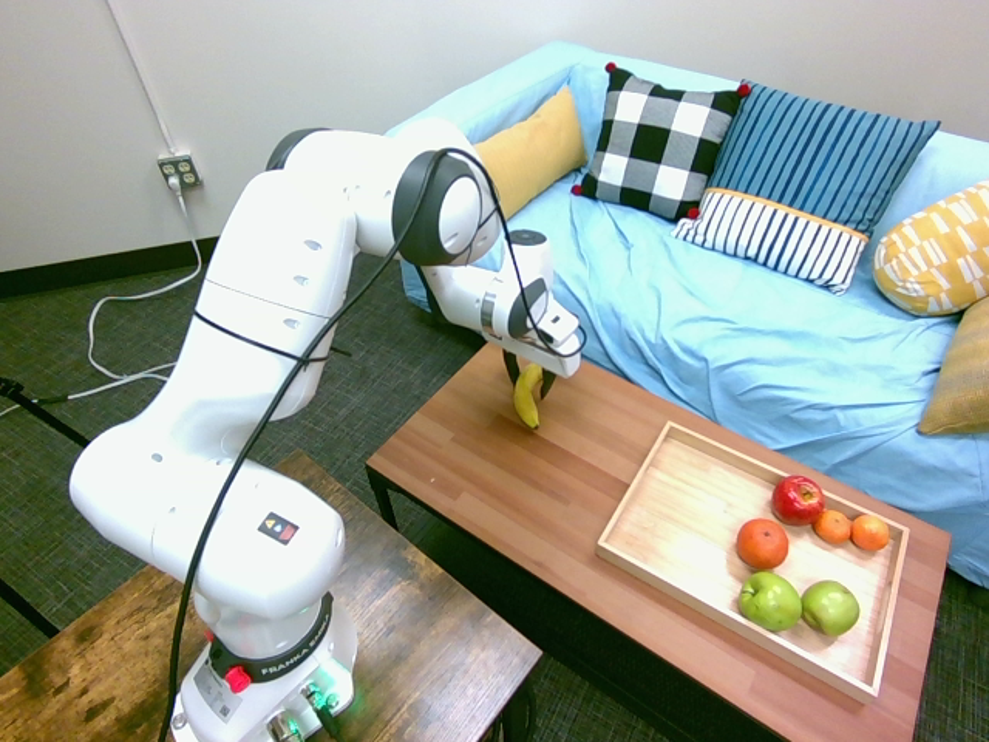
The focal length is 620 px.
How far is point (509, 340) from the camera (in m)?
1.152
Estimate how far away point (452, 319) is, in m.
0.983
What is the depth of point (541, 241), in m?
0.973
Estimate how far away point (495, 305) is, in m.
0.941
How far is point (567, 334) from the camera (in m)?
1.055
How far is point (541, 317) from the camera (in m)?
0.980
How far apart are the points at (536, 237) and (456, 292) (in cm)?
15.6
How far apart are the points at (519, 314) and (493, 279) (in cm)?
7.5
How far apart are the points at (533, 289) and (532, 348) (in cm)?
19.3
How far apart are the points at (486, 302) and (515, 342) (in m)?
0.210
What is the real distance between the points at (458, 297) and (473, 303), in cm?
2.7
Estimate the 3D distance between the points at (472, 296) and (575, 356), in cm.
24.0
